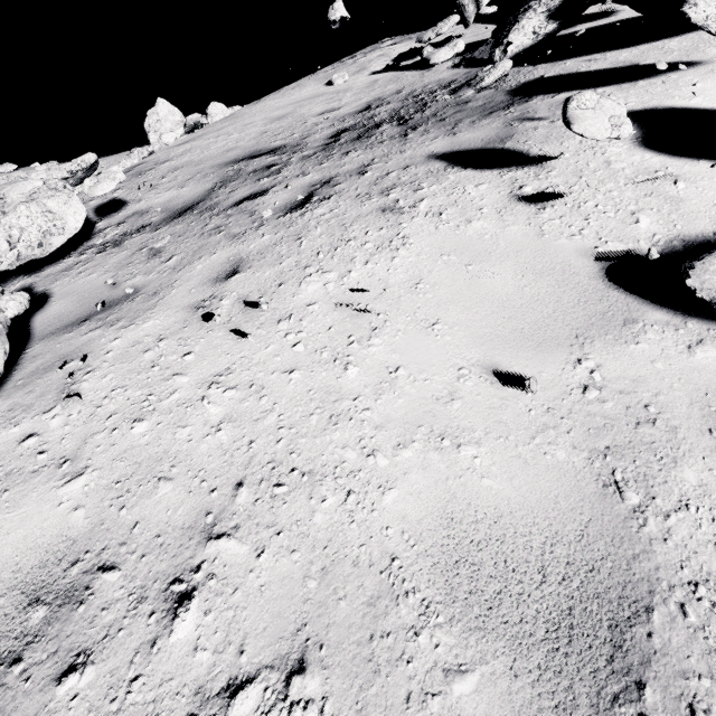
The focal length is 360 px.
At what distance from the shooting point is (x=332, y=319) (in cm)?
248

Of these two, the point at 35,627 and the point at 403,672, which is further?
the point at 35,627

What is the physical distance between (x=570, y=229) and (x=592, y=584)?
2363mm

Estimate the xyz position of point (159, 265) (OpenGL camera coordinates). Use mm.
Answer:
(-2020, 939, -3643)

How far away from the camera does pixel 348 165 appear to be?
15.0 ft

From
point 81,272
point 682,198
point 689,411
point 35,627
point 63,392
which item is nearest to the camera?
point 35,627

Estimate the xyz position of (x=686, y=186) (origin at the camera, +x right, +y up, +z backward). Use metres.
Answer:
(2.53, 1.32, -2.75)

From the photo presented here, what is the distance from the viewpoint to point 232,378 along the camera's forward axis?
220 centimetres

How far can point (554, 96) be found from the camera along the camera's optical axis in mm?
4605

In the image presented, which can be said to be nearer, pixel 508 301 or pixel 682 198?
pixel 508 301

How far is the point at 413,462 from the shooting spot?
166 cm

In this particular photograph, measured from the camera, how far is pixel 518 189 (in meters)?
3.05

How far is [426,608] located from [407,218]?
2.73 metres

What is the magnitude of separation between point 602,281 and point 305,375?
200 centimetres

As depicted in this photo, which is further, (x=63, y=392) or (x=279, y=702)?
(x=63, y=392)

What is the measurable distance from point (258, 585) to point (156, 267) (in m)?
3.32

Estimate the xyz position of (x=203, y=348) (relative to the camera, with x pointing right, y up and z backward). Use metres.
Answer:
(-1.06, 0.06, -2.44)

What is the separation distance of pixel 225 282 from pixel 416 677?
9.02ft

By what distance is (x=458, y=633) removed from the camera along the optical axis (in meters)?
1.20

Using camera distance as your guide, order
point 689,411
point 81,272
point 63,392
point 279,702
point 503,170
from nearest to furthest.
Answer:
point 279,702 → point 689,411 → point 63,392 → point 503,170 → point 81,272

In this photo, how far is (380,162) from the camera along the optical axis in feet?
14.2

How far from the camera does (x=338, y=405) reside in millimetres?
1952

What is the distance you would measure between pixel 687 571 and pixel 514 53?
8.12 m
